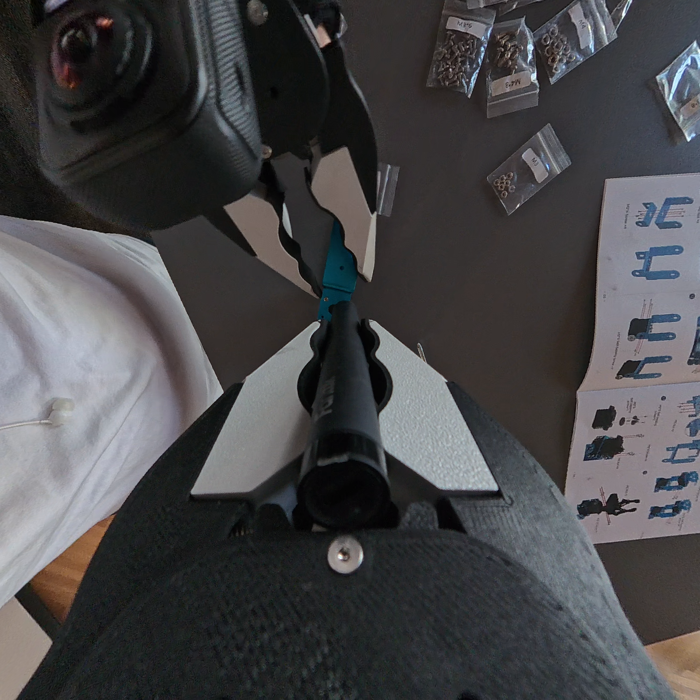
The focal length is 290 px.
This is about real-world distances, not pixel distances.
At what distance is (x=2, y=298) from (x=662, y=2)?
1.772ft

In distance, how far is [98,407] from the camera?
0.758 ft

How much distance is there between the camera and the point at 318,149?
0.466ft

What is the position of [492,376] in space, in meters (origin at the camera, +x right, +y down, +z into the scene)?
(0.150, 0.027, 0.309)

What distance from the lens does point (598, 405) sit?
32.0 cm

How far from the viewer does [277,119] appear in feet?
0.404

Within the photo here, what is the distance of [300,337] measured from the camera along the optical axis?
0.119m

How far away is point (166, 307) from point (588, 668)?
0.352 metres

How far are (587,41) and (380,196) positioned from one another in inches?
7.87

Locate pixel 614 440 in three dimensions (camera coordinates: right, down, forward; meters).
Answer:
(0.300, 0.102, 0.333)

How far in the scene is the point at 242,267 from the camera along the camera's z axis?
0.270 meters

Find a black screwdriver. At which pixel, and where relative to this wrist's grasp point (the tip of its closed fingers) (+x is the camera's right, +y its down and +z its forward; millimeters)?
(342, 409), offset (0, 27, -87)

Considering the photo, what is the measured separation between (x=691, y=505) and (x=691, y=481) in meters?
0.036

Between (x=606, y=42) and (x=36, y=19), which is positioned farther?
(x=606, y=42)

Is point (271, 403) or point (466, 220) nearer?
point (271, 403)

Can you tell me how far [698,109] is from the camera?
252 millimetres

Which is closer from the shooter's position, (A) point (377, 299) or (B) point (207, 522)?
(B) point (207, 522)

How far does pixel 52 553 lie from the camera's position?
21.0cm
